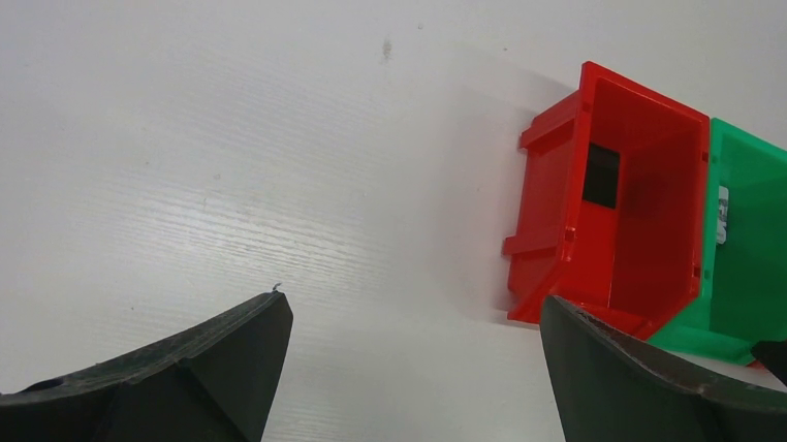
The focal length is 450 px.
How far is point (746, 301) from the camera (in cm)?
39.6
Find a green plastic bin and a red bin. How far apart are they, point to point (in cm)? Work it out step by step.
Green plastic bin: at (748, 309), depth ≈ 39.3 cm
Red bin: at (602, 250), depth ≈ 38.7 cm
Difference in the image plane ≈ 14.3 cm
Depth difference = 39.3 - 38.7 = 0.6 cm
Distance = sqrt(difference in the image plane^2 + depth difference^2) = sqrt(14.3^2 + 0.6^2) = 14.3 cm
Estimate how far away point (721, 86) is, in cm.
46.5
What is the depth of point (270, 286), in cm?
28.8
